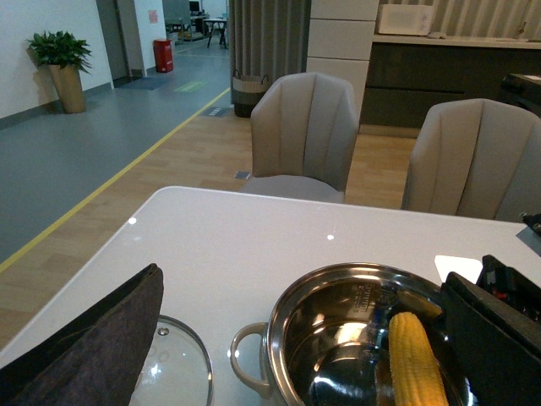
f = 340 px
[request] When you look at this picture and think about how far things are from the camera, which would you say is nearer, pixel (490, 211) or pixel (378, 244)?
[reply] Pixel (378, 244).
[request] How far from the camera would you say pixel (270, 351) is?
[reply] 12.6 inches.
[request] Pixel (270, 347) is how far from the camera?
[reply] 12.8 inches.
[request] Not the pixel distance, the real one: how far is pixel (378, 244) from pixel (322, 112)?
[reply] 34.5 inches.
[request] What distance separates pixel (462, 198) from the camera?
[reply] 47.7 inches.
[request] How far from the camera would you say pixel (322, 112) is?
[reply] 56.8 inches.
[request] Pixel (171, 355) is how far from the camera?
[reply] 18.4 inches.
